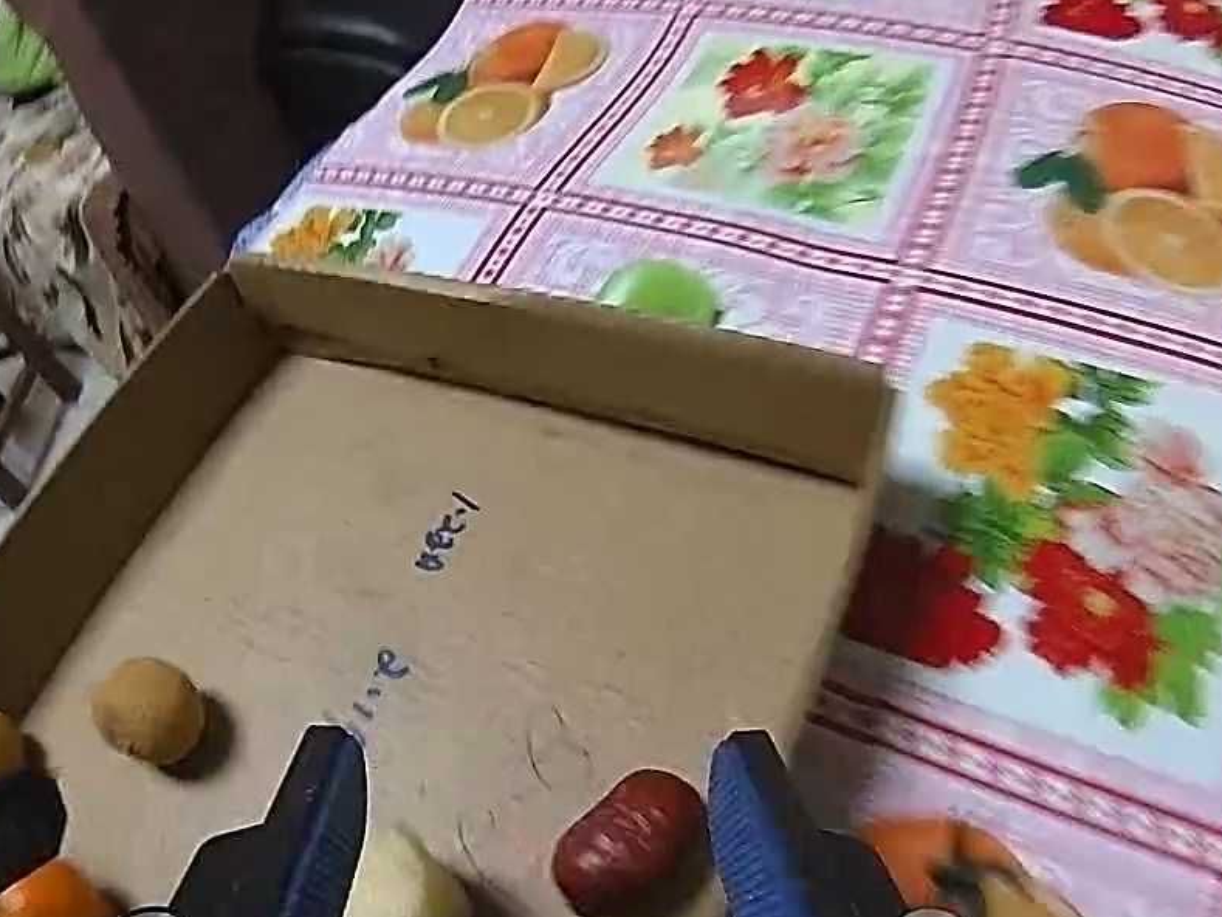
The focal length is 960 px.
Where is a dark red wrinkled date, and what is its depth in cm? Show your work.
Position in the image: (643, 829)
Edge pixels: (565, 901), (690, 787)
Apparent size = √((690 − 565)² + (901 − 787)²) = 169 px
Real size ≈ 3.1 cm
Depth = focal length × real size / apparent size = 960 × 3.1 / 169 = 17.6 cm
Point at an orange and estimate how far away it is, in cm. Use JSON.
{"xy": [1168, 240], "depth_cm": 21.9}
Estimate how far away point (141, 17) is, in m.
1.06
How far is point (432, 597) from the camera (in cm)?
22.8
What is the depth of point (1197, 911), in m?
0.14
